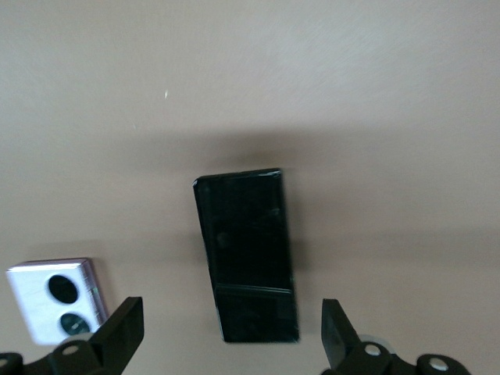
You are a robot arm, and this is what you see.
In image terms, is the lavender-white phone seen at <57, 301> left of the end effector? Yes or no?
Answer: Yes
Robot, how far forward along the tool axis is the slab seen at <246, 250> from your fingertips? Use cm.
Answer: Roughly 7.8 centimetres ahead of the tips.
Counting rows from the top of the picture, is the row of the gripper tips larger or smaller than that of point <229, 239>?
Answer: The row number is larger for the gripper tips.
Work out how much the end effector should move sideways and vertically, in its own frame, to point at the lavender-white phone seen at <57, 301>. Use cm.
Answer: It's 17.3 centimetres to the left and 5.2 centimetres down.
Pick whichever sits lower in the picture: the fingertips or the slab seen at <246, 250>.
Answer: In the picture, the fingertips appear lower than the slab seen at <246, 250>.
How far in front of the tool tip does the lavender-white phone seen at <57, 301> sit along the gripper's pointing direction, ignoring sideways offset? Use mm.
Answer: 113 millimetres in the pointing direction.
